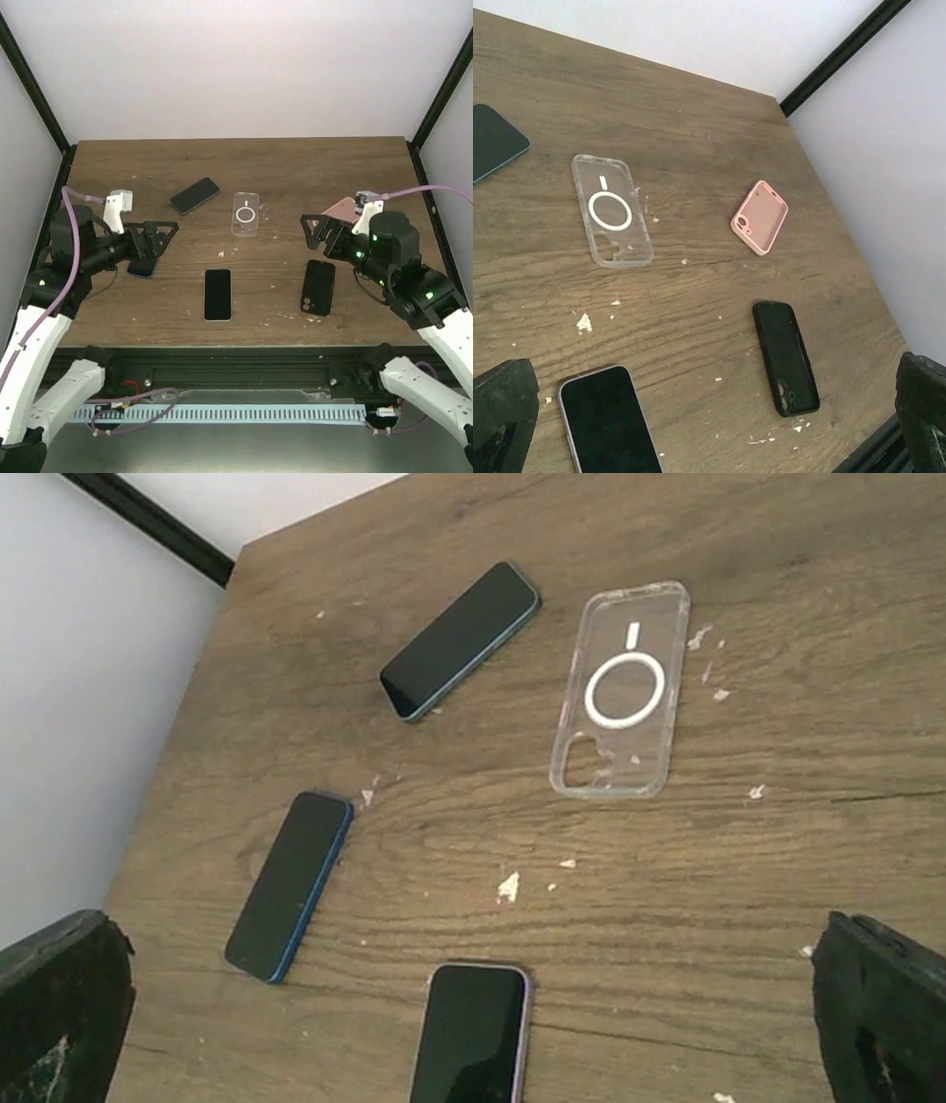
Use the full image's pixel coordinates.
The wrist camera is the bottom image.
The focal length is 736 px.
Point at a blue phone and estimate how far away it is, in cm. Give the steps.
Location: (290, 886)
Opposite edges: (249, 974), (330, 793)
Span in the image = √((330 − 249)² + (974 − 793)²) = 198 px
True span ≈ 14.8 cm
Distance from the camera = focal length × true span / span in the image = 736 × 14.8 / 198 = 55.0 cm
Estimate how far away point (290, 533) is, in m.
0.890
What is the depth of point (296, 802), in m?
0.621
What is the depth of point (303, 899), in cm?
55.8
